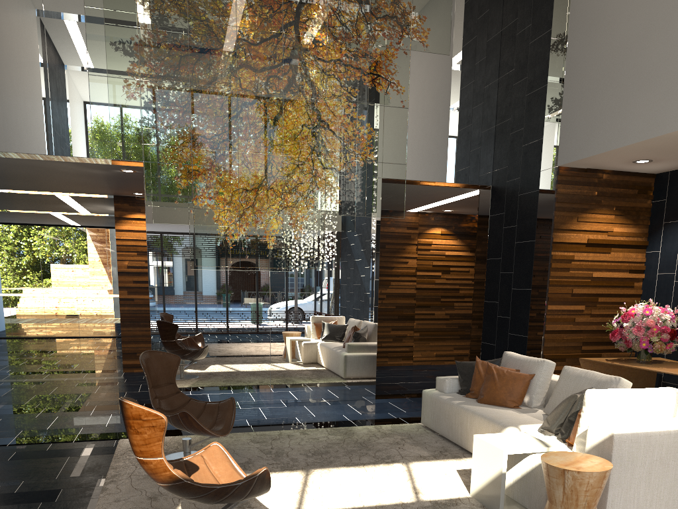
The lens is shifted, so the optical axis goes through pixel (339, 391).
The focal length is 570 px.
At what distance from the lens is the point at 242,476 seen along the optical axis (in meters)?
3.52

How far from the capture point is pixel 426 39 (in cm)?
601

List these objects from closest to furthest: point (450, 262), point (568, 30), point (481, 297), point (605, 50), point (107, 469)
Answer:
point (107, 469), point (605, 50), point (568, 30), point (481, 297), point (450, 262)

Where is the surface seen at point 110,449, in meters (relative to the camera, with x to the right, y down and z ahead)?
(-2.08, 0.52, 5.20)

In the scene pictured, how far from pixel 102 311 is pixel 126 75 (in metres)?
10.5

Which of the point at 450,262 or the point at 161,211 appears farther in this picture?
the point at 450,262

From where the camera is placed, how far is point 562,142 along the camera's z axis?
20.0 ft

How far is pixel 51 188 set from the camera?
8351 mm

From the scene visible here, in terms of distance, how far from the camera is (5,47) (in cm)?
580

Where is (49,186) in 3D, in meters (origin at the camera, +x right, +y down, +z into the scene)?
(-4.14, -2.93, 8.17)

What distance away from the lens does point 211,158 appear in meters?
5.66

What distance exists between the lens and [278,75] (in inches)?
224

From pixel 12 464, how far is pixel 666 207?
711 centimetres

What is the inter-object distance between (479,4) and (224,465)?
6.72 m

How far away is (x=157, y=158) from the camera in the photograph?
5529 mm

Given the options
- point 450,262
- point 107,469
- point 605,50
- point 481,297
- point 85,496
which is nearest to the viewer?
point 85,496

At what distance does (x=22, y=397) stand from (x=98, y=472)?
11.7 ft

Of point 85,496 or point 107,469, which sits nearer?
point 85,496

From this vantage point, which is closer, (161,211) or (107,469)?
(107,469)

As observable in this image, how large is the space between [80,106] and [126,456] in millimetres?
3872

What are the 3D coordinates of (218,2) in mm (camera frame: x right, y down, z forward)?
(-1147, -3692, 5418)

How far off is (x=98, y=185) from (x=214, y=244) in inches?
131

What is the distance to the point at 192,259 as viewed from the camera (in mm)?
6656
